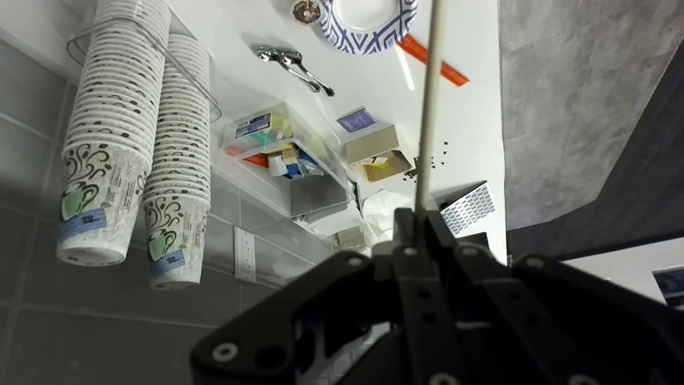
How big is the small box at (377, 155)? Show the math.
Real size ≈ 14.5 cm
Endpoints: (352, 166), (405, 145)
Size in the image = sqrt((405 - 352)^2 + (166 - 145)^2) = 57 px
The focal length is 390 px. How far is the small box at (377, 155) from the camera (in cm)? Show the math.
Depth = focal length * real size / size in the image = 390 * 14.5 / 57 = 99.2 cm
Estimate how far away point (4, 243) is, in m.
0.41
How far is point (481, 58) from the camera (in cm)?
74.6
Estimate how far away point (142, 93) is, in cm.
46.8
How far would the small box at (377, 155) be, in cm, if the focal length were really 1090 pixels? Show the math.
Depth = focal length * real size / size in the image = 1090 * 14.5 / 57 = 277.3 cm
